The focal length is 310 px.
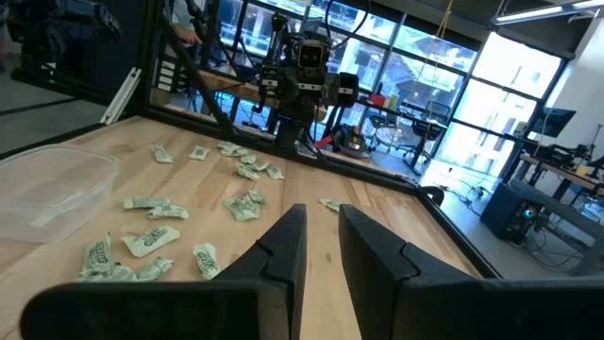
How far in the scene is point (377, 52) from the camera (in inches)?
165.58

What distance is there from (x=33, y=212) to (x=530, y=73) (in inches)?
206.99

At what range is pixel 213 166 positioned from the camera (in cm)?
58.9

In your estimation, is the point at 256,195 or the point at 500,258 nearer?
the point at 256,195

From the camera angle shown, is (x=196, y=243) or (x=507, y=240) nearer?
(x=196, y=243)

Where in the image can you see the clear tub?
(47, 193)

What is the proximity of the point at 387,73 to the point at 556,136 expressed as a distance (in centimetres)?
209.8

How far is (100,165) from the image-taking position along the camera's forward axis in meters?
0.464

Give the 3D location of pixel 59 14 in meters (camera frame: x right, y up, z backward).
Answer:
(-0.513, 0.331, -0.653)

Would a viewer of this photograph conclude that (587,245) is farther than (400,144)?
No

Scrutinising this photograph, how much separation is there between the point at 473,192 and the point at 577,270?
1475 millimetres

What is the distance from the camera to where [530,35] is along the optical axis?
3976mm

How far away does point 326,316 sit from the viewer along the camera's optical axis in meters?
0.321

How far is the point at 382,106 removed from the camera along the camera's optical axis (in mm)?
4229

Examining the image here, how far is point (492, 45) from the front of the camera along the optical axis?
4.082 meters

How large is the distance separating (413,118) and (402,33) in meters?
1.148

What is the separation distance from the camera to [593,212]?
2820 millimetres

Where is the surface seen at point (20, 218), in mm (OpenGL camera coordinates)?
(-280, -50, -306)
